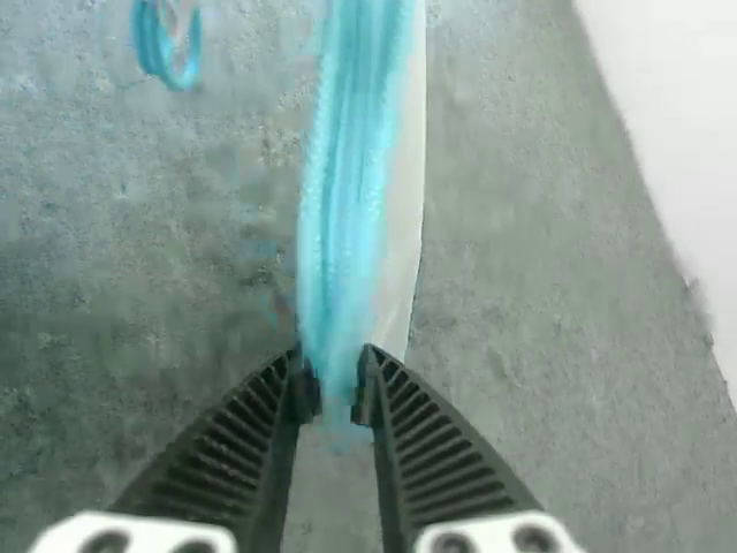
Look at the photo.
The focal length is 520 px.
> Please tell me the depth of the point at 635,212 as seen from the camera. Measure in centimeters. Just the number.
37.2
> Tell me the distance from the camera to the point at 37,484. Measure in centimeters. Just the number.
19.6
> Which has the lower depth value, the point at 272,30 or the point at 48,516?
point at 48,516
